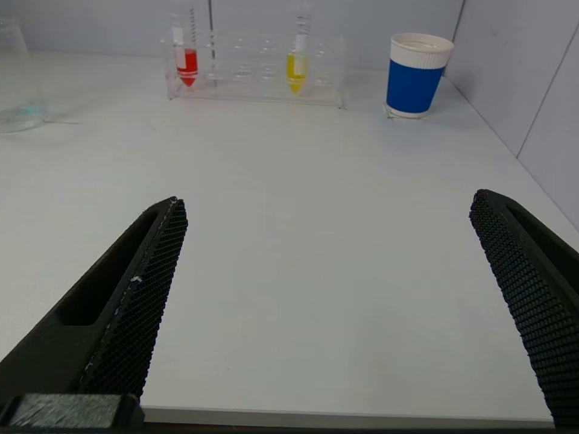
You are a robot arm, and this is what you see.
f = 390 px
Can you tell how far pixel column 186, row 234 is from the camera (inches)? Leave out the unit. 12.4
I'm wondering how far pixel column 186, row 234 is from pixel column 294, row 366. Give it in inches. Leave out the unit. 5.6
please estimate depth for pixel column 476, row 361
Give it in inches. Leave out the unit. 9.3
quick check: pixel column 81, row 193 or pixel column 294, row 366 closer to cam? pixel column 294, row 366
